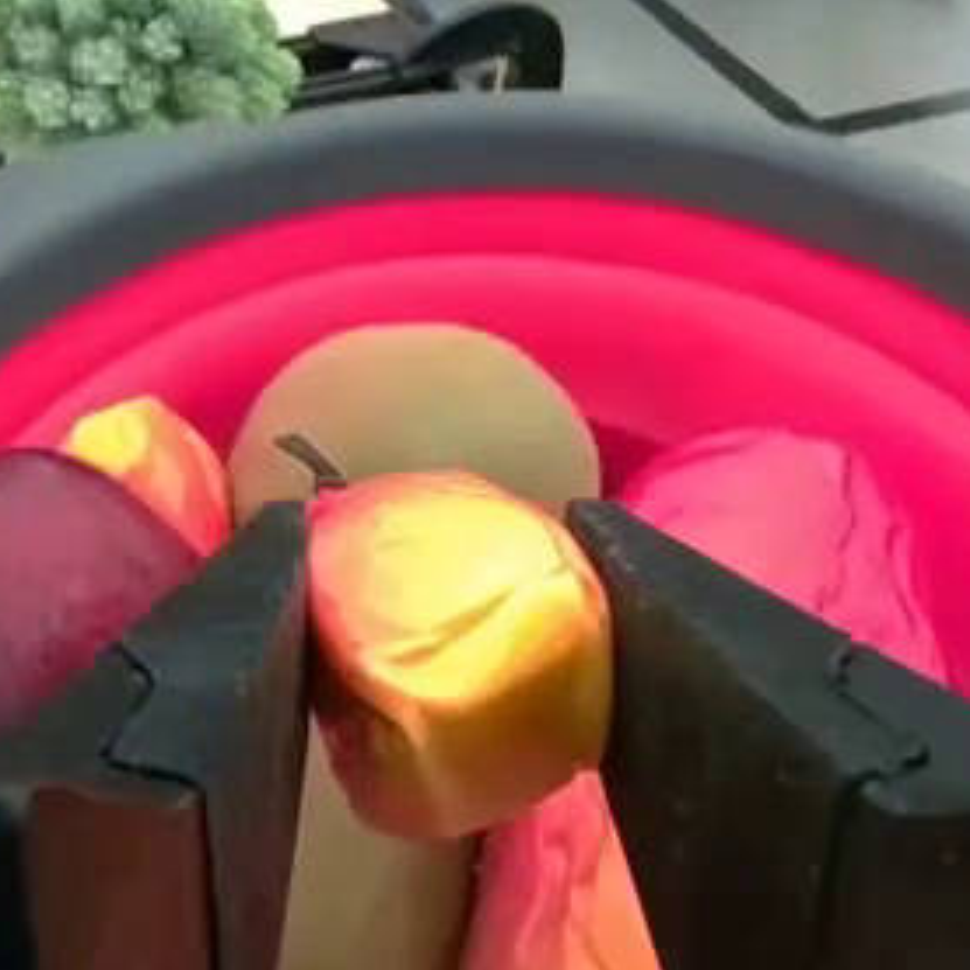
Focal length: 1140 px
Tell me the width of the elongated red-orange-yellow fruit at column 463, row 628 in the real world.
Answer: 0.9 inches.
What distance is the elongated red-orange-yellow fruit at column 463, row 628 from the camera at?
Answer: 3.5 inches.
